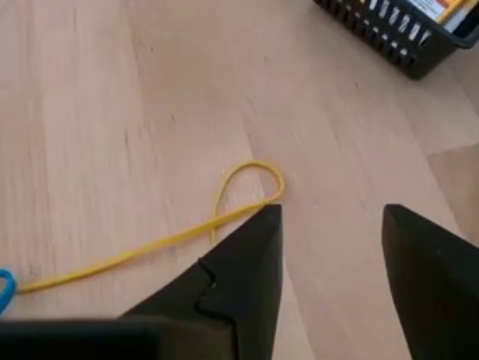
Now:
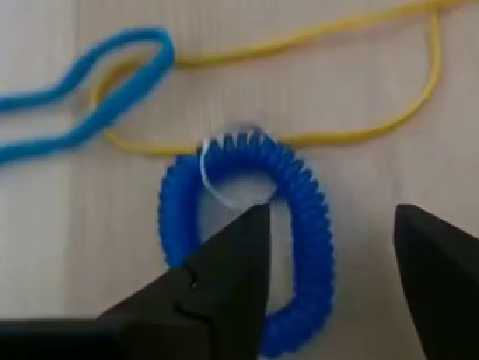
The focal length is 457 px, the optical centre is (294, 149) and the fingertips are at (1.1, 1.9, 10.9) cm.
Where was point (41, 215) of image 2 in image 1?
out of view
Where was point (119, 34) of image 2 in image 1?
out of view
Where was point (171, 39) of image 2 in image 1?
[13, 276]
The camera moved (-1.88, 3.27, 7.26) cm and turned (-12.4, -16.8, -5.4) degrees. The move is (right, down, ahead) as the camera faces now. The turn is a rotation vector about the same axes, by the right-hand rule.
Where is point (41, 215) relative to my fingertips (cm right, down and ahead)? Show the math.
Same point in image 1: out of view, so can't triangulate
Depth: about 12.9 cm
Right of the camera = (x - centre x) * depth / focal length = (41 - 294) * 12.9 / 457 = -7.1 cm
Down from the camera = (y - centre y) * depth / focal length = (215 - 149) * 12.9 / 457 = 1.9 cm
From the fingertips = (right, down, depth) - fingertips = (-7.1, 1.9, 12.9) - (1.1, 1.9, 10.9) = (-8.2, 0.0, 2.0) cm
Between the fingers? no
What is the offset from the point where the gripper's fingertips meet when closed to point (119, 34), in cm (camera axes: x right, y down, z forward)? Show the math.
Same point in image 1: out of view, so can't triangulate
Depth: about 13.7 cm
Right of the camera = (x - centre x) * depth / focal length = (119 - 294) * 13.7 / 457 = -5.2 cm
Down from the camera = (y - centre y) * depth / focal length = (34 - 149) * 13.7 / 457 = -3.4 cm
From the fingertips = (right, down, depth) - fingertips = (-5.2, -3.4, 13.7) - (1.1, 1.9, 10.9) = (-6.3, -5.3, 2.8) cm
Between the fingers? no
